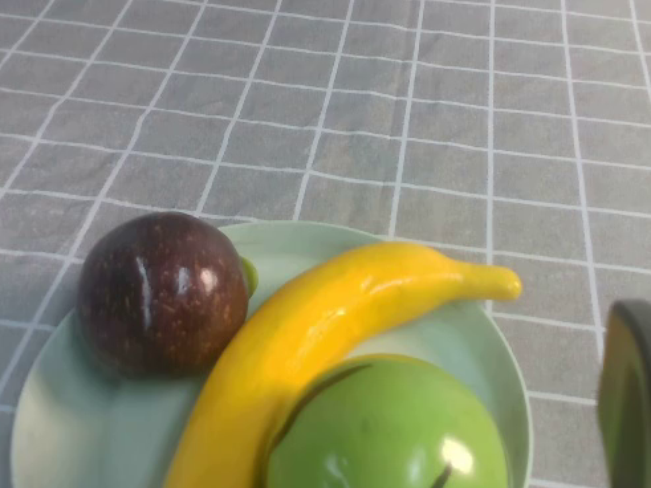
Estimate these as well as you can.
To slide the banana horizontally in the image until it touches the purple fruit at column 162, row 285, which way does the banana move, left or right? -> Left
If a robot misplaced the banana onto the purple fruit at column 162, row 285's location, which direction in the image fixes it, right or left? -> Right
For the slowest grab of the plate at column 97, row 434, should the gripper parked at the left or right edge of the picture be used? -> Right
